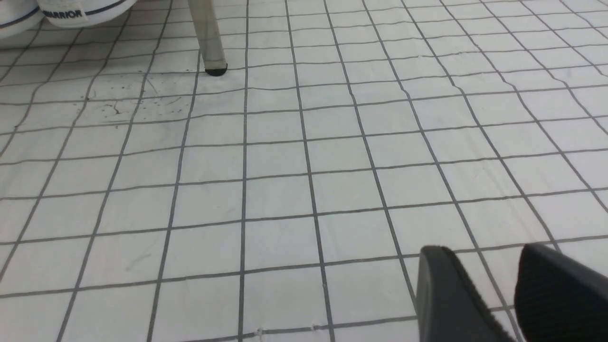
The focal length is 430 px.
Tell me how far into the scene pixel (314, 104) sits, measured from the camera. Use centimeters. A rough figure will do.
40 centimeters.

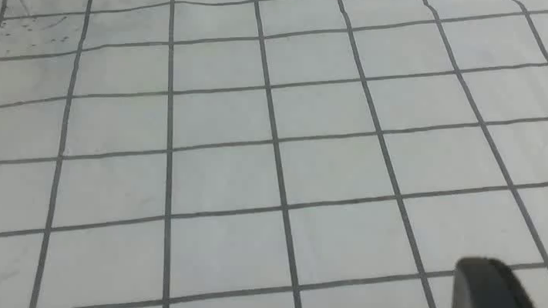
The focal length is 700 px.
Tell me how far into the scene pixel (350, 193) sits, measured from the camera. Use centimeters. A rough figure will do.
31 centimeters.

